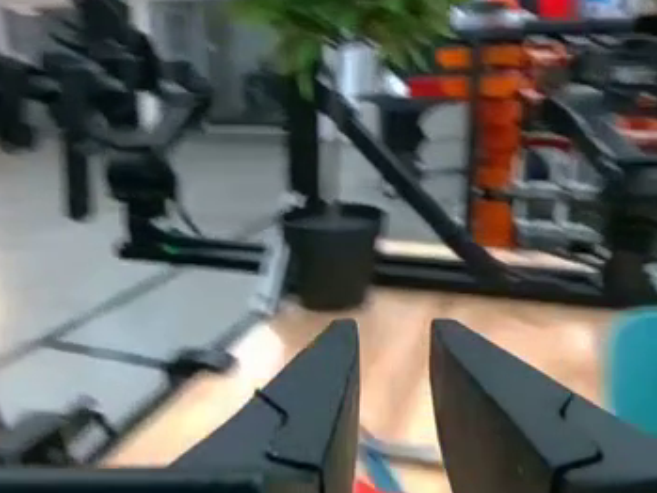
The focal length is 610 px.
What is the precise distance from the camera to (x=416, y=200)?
681 mm

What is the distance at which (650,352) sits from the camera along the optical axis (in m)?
0.337

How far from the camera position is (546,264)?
73.3 cm

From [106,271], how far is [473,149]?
2.040m

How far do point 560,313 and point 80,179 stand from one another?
0.539 metres

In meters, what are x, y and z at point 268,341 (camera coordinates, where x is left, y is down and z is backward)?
(0.058, 0.092, -0.591)

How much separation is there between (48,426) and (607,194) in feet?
1.782

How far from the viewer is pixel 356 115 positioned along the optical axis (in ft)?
2.208

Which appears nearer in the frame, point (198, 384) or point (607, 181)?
point (198, 384)

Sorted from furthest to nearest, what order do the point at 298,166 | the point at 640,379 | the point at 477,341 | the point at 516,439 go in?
the point at 298,166
the point at 640,379
the point at 477,341
the point at 516,439

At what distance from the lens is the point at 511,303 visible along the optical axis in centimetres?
66.2

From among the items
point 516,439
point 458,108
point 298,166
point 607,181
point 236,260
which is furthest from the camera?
point 458,108

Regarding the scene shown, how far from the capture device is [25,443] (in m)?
0.352

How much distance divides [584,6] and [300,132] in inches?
71.45

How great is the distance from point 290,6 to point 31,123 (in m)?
0.314

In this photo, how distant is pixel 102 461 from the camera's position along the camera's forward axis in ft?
1.361

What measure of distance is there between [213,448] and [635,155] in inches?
26.11

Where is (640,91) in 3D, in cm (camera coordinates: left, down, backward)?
(-24.1, -12.0, -46.5)

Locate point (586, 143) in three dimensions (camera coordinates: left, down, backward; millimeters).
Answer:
(-305, -121, -715)

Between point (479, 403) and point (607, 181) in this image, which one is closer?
point (479, 403)

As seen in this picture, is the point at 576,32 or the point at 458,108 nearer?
the point at 576,32

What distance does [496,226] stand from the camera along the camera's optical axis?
2732 mm

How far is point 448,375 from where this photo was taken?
0.091m
